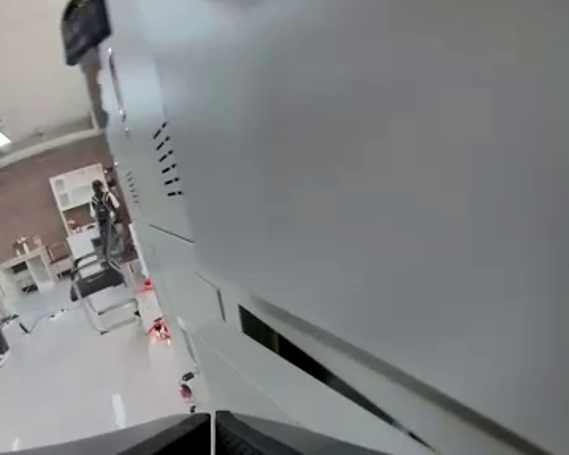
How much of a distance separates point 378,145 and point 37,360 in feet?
8.969

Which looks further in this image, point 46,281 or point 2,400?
point 46,281

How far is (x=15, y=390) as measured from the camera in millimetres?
839

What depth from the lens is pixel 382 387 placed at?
6.5cm

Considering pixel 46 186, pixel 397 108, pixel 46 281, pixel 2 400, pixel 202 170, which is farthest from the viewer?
pixel 46 186

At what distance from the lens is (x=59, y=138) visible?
117.75 inches

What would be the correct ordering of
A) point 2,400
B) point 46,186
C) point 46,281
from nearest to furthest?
1. point 2,400
2. point 46,281
3. point 46,186

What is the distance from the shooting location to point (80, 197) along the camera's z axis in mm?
3174

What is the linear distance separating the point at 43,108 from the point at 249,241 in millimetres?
4415

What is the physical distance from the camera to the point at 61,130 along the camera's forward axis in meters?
3.020

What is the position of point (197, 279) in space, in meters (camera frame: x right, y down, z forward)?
(-0.081, 0.048, 0.213)

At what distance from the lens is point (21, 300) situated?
2.182m

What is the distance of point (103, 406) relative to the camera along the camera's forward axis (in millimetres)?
884

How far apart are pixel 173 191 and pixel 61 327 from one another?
282.6 cm

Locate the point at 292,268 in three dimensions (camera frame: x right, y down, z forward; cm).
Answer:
(0.3, 1.3, 7.8)

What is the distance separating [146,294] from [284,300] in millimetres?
1571

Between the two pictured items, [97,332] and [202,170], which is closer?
[202,170]

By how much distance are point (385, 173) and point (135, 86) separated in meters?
0.265

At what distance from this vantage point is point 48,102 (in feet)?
7.651

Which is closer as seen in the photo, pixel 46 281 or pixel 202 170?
pixel 202 170

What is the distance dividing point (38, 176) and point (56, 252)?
135.5cm

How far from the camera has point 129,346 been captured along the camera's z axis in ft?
4.579

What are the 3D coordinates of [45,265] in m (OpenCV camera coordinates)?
(-3.525, 0.345, 2.454)
